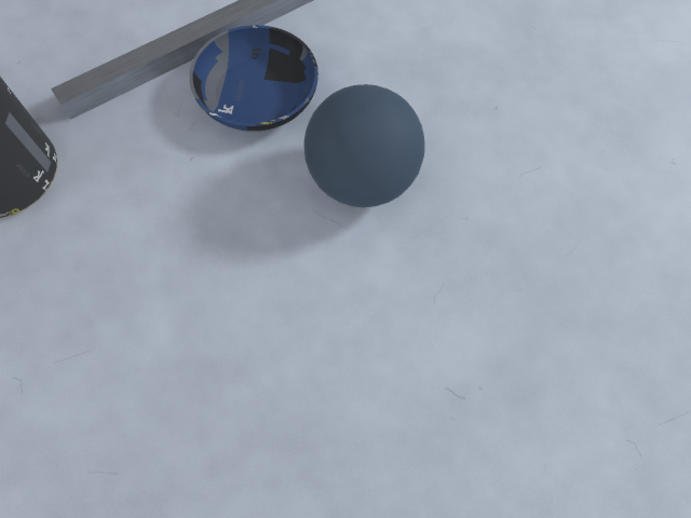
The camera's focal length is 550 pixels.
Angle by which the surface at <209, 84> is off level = 41°
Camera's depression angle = 67°
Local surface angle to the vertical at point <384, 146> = 54°
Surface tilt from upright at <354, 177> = 27°
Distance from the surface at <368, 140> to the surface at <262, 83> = 12 centimeters
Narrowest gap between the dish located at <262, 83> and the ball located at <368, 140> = 2 centimeters
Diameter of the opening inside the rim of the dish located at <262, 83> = 8 centimeters
